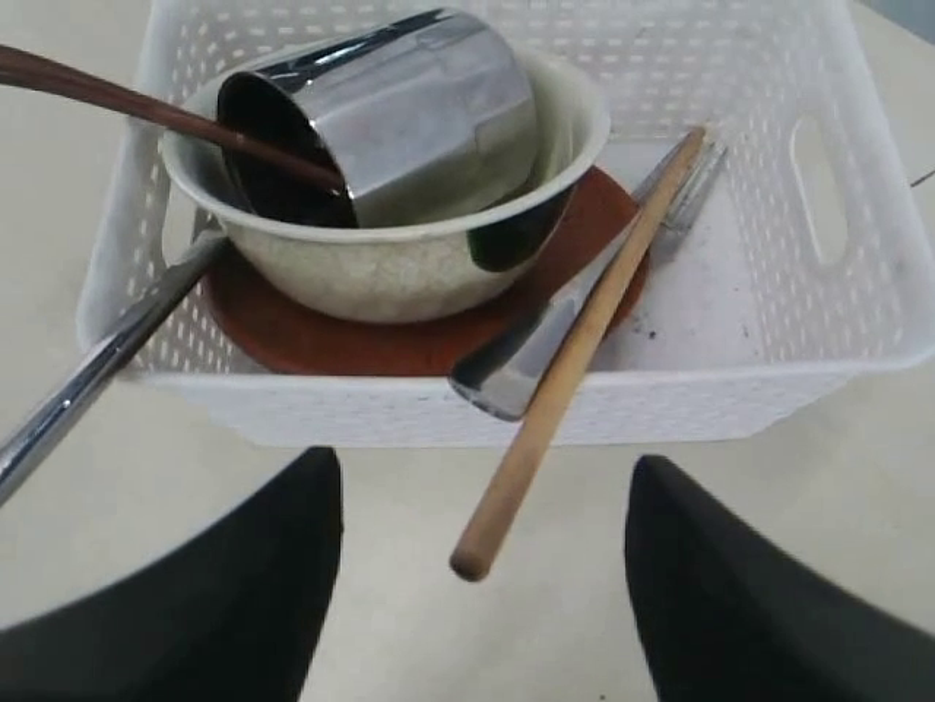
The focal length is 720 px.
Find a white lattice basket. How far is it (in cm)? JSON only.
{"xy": [862, 192], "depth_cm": 20.7}
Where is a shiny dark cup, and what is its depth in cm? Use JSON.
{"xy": [396, 103], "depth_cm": 19.2}
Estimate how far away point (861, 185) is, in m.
0.208
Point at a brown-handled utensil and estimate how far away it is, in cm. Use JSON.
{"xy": [133, 103], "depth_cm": 19.5}
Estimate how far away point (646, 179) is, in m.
0.290
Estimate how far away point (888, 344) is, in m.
0.191
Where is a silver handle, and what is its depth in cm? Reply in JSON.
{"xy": [88, 380], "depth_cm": 16.0}
